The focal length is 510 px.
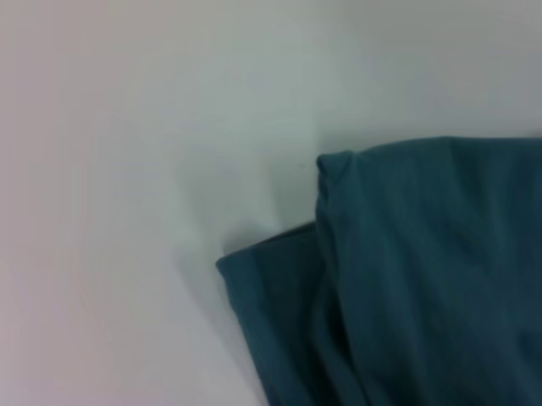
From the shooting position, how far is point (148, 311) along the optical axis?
7.71 inches

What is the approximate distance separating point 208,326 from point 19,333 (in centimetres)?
6.7

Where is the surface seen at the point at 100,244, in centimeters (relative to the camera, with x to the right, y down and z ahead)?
(-6.4, 1.5, 20.1)

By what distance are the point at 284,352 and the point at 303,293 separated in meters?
0.023

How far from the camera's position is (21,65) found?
0.717ft

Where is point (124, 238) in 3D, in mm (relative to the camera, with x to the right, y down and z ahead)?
(-55, 13, 203)

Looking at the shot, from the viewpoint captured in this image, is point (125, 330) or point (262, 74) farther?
point (262, 74)

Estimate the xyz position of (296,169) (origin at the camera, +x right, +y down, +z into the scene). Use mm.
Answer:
(14, -16, 221)

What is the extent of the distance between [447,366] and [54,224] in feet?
0.525

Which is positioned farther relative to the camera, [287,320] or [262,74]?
[262,74]

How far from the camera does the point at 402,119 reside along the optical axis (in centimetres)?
23.5

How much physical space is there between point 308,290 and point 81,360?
3.43 inches

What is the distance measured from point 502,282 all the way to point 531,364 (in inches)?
1.32

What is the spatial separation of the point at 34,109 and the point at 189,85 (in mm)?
64

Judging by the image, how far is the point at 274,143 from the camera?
0.733 ft

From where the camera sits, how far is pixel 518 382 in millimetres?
200

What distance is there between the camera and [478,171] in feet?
0.710

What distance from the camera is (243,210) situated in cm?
21.3

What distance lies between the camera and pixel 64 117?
0.214 metres

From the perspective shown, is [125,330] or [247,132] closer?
[125,330]

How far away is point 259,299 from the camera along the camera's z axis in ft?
0.647
